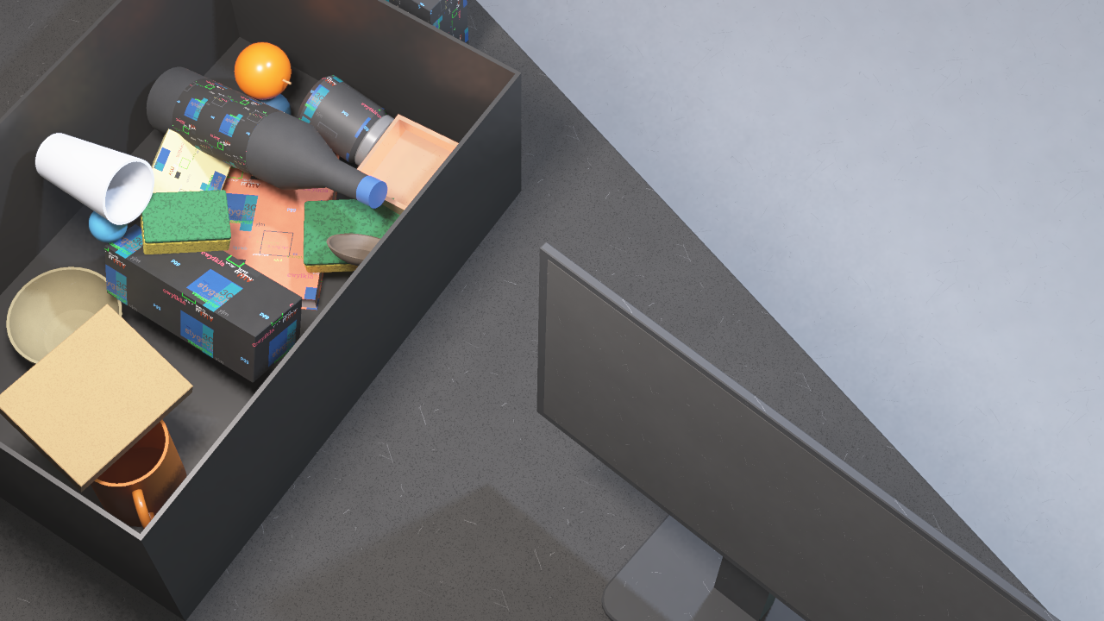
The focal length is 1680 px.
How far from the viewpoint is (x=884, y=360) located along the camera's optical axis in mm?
2822

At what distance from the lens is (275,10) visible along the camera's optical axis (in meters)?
1.89

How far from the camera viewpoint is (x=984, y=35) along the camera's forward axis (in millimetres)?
3154

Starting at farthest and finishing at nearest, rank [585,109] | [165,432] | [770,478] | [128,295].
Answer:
[585,109], [128,295], [165,432], [770,478]

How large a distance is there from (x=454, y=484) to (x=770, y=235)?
4.395ft

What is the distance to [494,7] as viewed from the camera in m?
3.17

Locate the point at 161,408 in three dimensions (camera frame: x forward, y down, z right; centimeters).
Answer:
(162.0, 9.4, -37.5)

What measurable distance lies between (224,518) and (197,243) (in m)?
0.29

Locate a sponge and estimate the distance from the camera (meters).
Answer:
[185,222], 1.711 meters

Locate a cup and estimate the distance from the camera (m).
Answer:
[97,176], 1.652 m

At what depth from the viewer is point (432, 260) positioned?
69.05 inches

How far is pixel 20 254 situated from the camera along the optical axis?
5.950 ft

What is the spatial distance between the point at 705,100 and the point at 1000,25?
1.939ft

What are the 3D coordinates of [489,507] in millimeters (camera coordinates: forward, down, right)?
(1714, 201, -64)

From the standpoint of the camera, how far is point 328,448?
1.74 meters

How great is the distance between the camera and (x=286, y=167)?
1.76m

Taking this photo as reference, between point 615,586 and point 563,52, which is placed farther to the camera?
point 563,52

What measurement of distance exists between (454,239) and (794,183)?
132.7 cm

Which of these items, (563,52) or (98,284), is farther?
(563,52)
